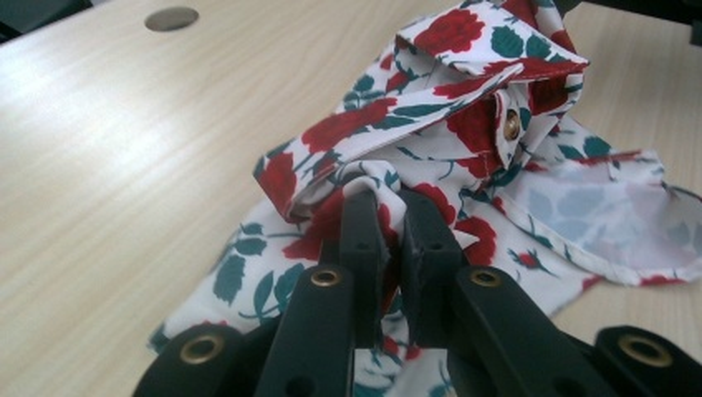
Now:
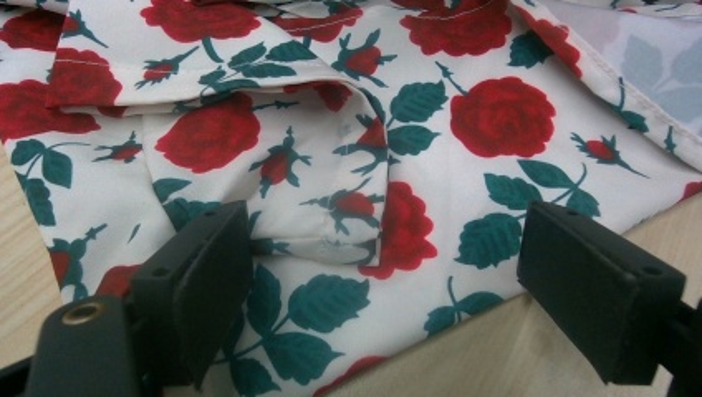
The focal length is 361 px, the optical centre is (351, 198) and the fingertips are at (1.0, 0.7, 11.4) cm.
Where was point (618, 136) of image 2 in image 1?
[538, 250]
